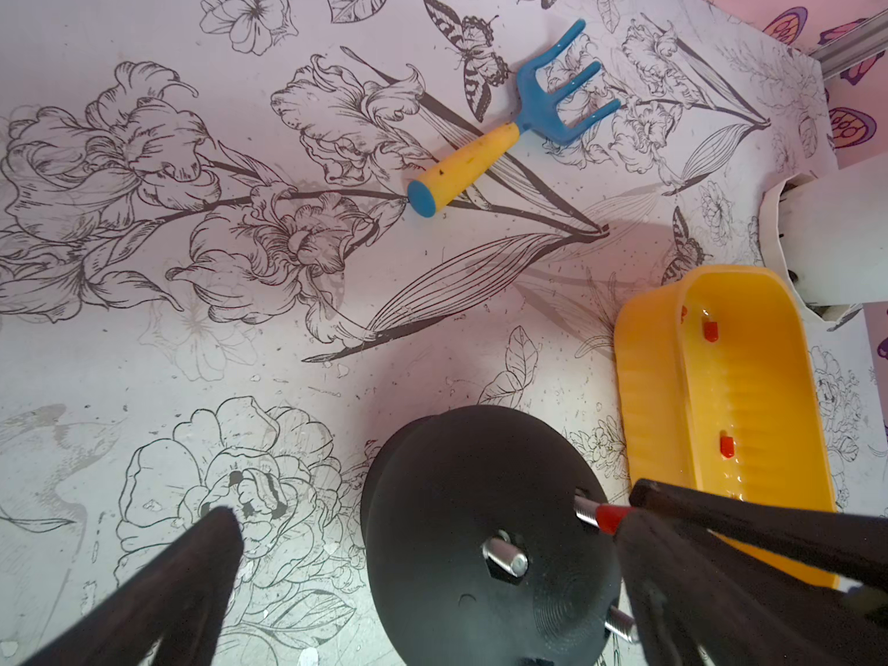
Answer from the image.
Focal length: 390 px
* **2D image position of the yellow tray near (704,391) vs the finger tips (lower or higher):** higher
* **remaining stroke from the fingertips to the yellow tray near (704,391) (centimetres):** 23
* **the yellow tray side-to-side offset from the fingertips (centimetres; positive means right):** 26
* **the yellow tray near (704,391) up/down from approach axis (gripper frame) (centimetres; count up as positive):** -14
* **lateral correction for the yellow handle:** right
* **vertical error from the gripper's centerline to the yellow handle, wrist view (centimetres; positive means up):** 5
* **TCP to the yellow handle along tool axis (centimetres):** 21
